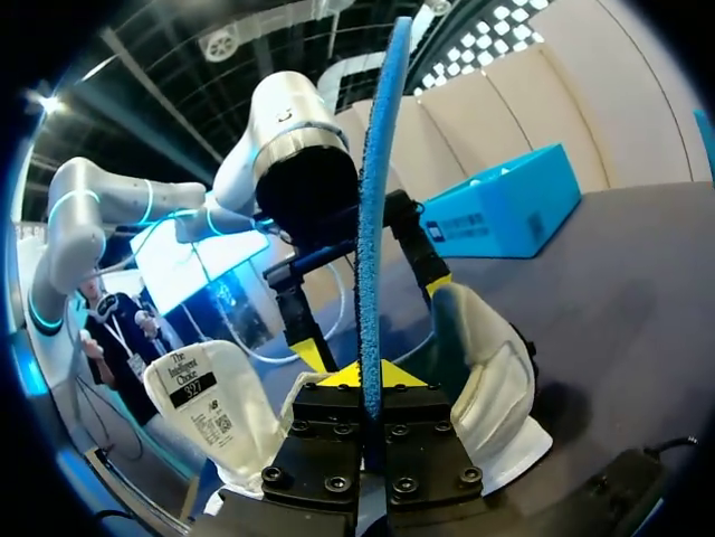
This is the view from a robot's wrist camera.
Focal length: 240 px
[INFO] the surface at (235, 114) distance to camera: 3.71 m
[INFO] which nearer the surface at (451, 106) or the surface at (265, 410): The surface at (265, 410)
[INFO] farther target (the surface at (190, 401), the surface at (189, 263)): The surface at (189, 263)
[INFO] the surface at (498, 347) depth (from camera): 0.10 m
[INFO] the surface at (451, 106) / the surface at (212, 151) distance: 5.47 m
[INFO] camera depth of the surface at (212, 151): 4.19 m
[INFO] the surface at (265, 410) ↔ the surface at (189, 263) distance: 1.74 m
